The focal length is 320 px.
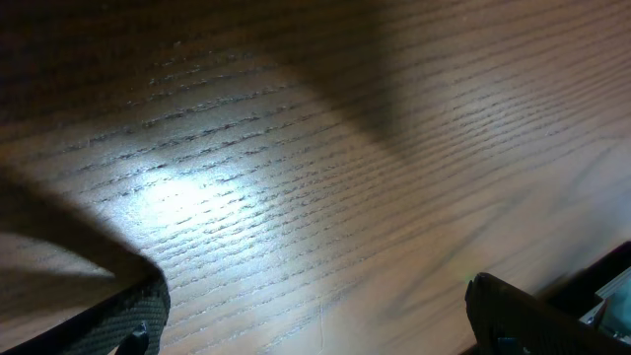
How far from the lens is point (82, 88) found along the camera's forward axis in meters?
0.063

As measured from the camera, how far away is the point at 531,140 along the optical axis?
15.5cm

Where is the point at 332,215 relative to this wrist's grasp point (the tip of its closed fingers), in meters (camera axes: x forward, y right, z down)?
(0.021, 0.006, -0.020)

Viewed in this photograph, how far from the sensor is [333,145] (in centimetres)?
10.0

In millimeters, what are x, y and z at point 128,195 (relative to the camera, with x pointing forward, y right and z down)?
(78, -46, 4)

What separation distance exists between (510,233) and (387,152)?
0.462 ft

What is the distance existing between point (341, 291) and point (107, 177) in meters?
0.106

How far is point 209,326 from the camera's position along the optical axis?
11.6 centimetres

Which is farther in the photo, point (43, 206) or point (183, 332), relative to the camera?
point (183, 332)

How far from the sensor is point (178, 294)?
101 mm

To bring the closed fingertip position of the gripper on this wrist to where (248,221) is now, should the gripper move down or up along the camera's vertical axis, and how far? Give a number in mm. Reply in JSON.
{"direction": "up", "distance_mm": 20}

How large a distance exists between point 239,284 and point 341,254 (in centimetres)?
4.2

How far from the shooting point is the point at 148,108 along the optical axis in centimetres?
7.0

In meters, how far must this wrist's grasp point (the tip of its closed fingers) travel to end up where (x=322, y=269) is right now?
0.035

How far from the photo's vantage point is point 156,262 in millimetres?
91

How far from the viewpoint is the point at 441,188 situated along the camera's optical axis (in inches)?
5.50

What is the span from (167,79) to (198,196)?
0.105ft

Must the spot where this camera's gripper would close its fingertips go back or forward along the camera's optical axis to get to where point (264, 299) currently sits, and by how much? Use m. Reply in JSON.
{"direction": "forward", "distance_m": 0.027}

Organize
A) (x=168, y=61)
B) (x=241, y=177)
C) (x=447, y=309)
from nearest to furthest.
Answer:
(x=168, y=61) < (x=241, y=177) < (x=447, y=309)

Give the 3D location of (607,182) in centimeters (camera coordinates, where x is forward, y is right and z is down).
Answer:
(24.2, 22.1, 0.4)

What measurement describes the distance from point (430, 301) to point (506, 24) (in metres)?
0.158

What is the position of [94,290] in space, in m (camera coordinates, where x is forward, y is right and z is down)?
(0.087, -0.061, 0.031)

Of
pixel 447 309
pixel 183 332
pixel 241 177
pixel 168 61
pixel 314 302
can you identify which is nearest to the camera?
pixel 168 61

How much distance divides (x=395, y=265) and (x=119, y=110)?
13.1cm

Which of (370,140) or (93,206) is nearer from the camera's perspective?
(93,206)

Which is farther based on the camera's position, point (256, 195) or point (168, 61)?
point (256, 195)

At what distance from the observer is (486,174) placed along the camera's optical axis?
0.151 m
